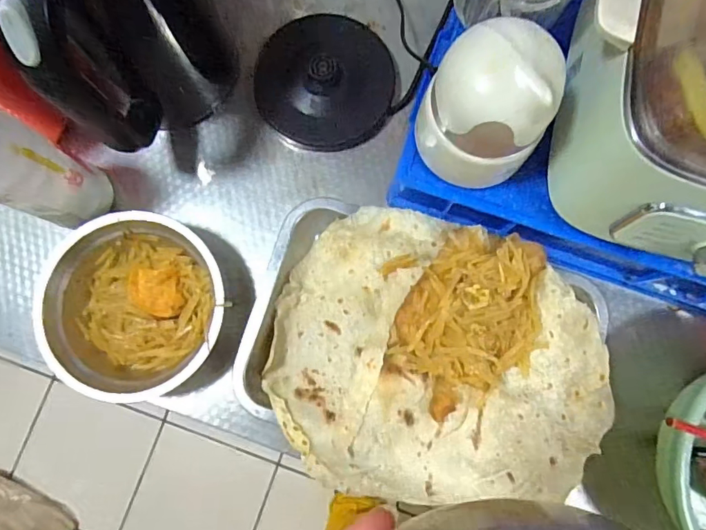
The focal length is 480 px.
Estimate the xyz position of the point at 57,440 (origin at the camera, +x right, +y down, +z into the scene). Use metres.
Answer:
(-0.742, 0.440, 1.209)

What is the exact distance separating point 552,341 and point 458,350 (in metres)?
0.102

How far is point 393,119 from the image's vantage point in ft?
1.642

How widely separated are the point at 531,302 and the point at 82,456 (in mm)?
1226

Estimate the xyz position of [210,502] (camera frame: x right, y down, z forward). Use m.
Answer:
(-0.363, 0.606, 1.230)

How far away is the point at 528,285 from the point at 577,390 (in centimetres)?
10.2

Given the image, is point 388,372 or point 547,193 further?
point 388,372

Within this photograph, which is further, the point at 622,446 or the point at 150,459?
the point at 150,459

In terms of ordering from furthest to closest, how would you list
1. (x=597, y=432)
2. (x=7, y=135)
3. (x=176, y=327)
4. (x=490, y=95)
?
(x=176, y=327) → (x=597, y=432) → (x=7, y=135) → (x=490, y=95)

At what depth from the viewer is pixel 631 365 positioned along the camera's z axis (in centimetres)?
48.4

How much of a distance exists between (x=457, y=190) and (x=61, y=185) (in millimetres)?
342

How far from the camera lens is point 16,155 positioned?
1.176ft

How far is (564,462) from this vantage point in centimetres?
41.3

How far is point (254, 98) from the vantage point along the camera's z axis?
1.656 ft

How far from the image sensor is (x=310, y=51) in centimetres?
48.9

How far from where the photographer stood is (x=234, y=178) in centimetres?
49.9

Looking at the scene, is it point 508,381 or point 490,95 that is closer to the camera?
point 490,95

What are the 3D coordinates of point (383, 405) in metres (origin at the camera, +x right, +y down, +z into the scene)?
(0.028, 0.127, 0.435)

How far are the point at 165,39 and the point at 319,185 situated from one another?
190 millimetres

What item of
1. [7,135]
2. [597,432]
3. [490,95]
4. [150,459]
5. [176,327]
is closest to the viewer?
[490,95]

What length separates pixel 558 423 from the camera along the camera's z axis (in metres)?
0.413

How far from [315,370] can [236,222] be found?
0.171 m

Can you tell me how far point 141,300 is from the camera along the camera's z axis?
0.448 m
